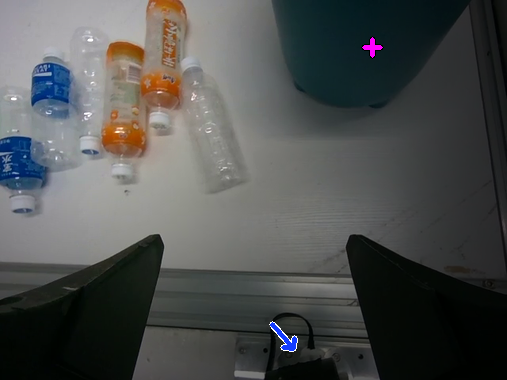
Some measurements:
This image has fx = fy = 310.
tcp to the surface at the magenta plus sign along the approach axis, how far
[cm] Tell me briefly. 22.6 cm along the approach axis.
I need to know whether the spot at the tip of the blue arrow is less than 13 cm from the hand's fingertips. no
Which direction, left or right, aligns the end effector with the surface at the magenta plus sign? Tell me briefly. Should be right.
